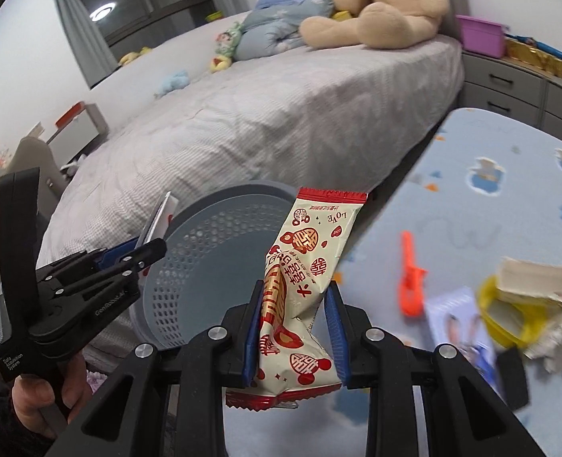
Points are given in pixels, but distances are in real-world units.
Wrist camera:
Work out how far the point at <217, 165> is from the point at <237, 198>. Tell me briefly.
Roughly 11.1 cm.
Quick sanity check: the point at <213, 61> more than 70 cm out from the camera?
Yep.
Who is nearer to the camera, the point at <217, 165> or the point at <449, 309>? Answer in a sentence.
I'd say the point at <449, 309>.
